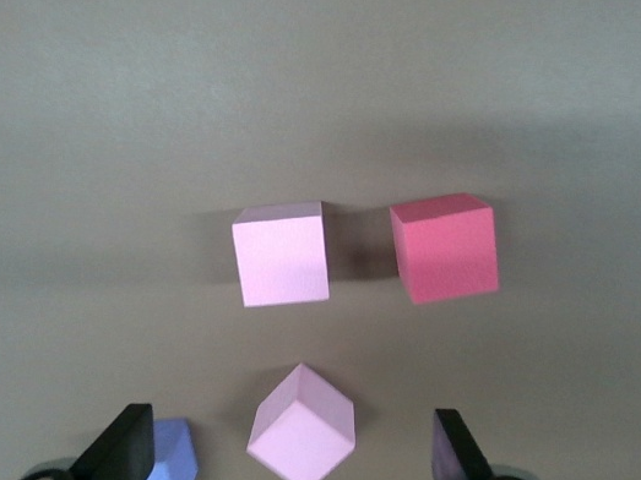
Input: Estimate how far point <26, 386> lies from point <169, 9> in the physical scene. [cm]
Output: Around 33.9 cm, point to point.
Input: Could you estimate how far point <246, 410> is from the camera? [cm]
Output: The depth is 42.3 cm.
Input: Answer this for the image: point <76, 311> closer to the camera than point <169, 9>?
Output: Nope
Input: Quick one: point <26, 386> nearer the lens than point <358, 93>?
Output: Nope
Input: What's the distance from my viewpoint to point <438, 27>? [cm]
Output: It's about 34.3 cm away.
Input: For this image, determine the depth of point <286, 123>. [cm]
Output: Roughly 36.0 cm from the viewpoint.
